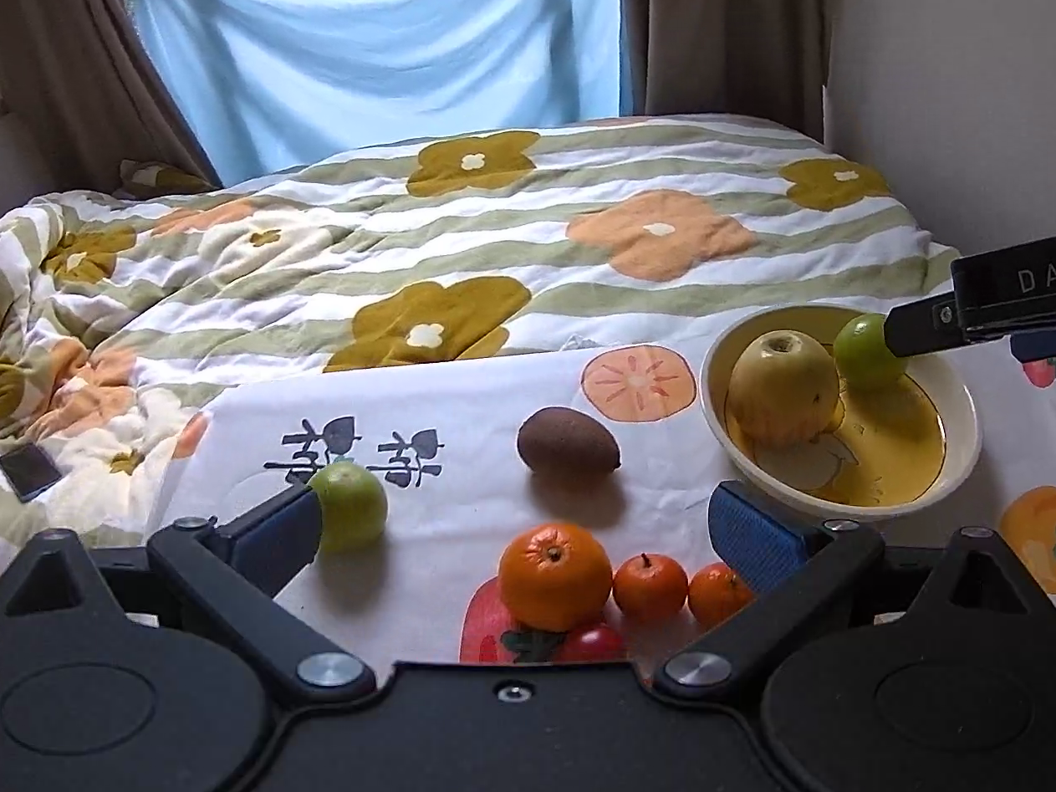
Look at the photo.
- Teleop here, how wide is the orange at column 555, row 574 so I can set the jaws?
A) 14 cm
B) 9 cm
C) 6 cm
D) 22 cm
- C
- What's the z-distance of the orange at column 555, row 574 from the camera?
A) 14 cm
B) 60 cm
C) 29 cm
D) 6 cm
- C
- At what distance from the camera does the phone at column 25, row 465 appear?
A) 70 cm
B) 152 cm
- A
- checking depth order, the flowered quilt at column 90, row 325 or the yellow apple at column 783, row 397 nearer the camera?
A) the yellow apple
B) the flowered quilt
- A
